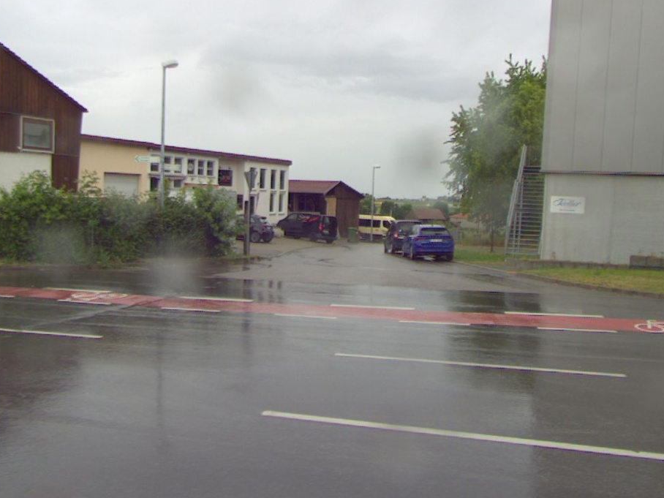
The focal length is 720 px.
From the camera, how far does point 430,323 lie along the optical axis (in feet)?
35.0

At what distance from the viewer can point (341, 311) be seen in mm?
12001

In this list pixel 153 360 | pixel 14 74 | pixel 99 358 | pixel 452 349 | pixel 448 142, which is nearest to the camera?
pixel 452 349

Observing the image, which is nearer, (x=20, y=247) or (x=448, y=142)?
(x=20, y=247)

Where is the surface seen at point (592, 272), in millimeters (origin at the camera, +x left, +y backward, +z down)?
(-6707, -19621, 578)

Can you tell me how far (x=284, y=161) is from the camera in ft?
176

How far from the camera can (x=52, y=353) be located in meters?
20.0

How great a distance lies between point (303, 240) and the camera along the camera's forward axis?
4444 centimetres

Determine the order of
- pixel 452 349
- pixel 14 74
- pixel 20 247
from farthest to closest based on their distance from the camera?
pixel 14 74 > pixel 20 247 > pixel 452 349

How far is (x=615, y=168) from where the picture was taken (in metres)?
28.3

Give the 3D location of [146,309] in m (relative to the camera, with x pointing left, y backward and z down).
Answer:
(5.89, -22.39, 1.87)

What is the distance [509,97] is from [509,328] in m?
49.5

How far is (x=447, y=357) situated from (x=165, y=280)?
53.3 ft

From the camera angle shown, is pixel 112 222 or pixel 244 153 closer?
pixel 112 222

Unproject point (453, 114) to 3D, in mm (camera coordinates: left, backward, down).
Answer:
(-13107, -80669, -14208)

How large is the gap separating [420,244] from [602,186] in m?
7.21

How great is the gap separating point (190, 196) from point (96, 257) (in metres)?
5.30

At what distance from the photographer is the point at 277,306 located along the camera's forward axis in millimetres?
12091

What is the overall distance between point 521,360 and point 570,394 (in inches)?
868

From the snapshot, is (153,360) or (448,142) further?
(448,142)

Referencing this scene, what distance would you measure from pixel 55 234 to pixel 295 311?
11270 mm

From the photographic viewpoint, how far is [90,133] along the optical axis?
111 feet

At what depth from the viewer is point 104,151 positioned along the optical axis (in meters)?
35.4
